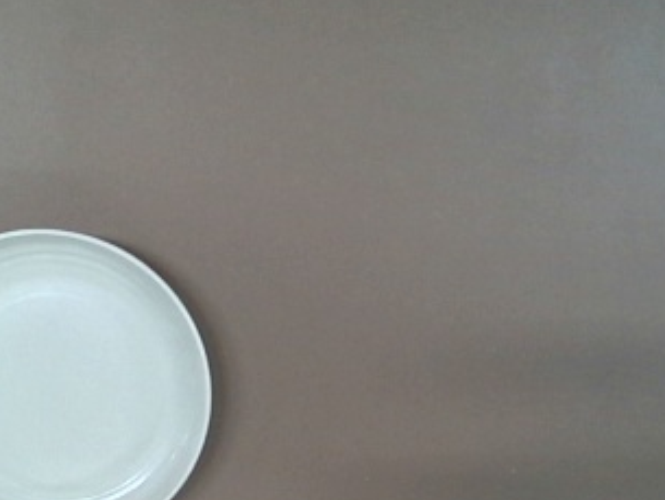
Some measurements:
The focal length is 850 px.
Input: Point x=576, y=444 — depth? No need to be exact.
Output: 22in.
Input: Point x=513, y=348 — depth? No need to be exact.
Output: 21in.
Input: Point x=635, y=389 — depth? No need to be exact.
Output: 22in.
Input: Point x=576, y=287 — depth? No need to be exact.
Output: 21in.
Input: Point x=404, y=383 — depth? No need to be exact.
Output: 21in.
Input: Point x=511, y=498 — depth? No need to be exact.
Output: 21in.
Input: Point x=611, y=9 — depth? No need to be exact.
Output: 21in.
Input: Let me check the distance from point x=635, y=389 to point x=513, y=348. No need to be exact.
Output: 3in.
